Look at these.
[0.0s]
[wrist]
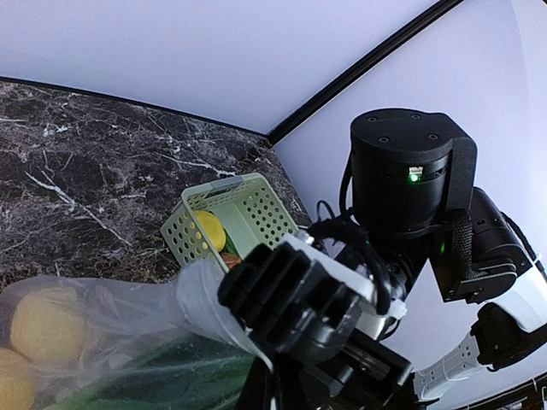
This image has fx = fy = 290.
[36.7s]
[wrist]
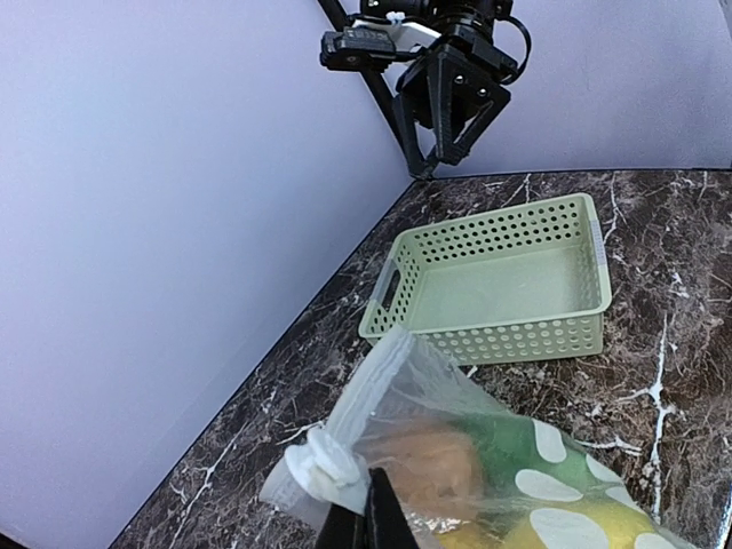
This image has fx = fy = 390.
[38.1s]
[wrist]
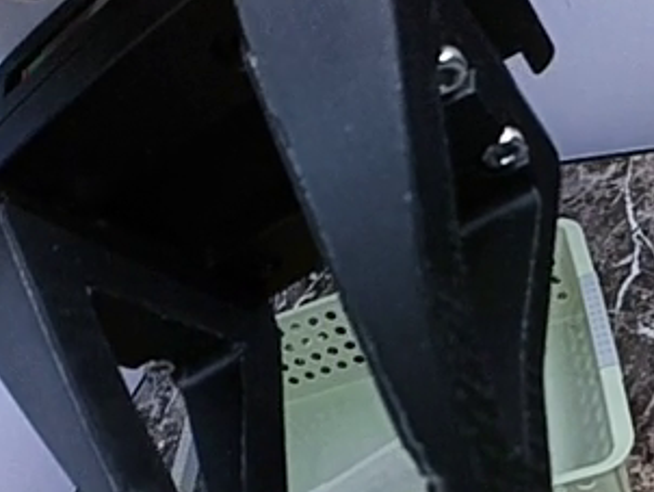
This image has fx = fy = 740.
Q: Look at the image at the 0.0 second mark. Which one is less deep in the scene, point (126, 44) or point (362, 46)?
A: point (126, 44)
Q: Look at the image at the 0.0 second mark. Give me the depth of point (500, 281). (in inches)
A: about 5.7 inches
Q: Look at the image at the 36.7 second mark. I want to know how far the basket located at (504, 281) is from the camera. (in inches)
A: about 20.7 inches
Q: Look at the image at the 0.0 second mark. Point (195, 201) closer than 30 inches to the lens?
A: yes
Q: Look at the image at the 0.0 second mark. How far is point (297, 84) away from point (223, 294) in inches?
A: about 29.7 inches
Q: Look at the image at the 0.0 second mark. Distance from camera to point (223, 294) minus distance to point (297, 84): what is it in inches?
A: about -26.1 inches
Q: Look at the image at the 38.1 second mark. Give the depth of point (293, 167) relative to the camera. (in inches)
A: about 3.2 inches
